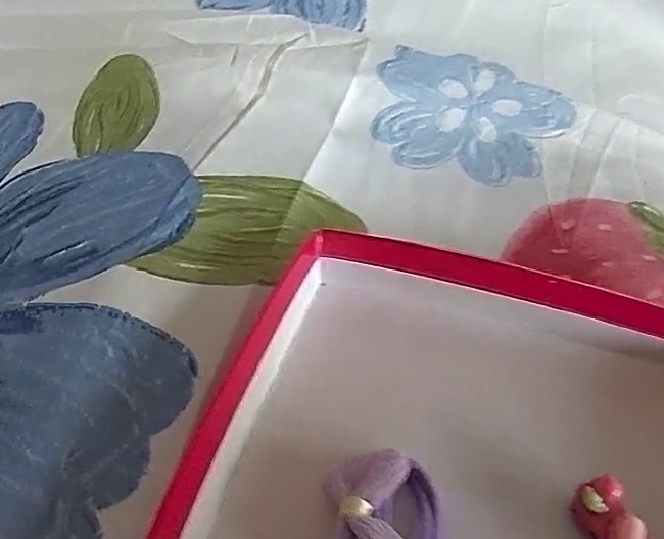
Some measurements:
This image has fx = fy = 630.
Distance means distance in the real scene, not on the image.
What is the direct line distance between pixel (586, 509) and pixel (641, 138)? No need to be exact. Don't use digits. two hundred sixty millimetres
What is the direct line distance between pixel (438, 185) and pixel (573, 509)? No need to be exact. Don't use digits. one hundred eighty-six millimetres
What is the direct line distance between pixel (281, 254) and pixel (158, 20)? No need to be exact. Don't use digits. two hundred two millimetres
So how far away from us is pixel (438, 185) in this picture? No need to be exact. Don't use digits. three hundred twenty-two millimetres
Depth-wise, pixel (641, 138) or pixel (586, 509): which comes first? pixel (586, 509)
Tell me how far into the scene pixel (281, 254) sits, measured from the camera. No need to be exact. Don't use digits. two hundred seventy-three millimetres
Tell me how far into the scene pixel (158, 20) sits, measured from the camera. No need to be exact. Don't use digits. three hundred sixty-seven millimetres
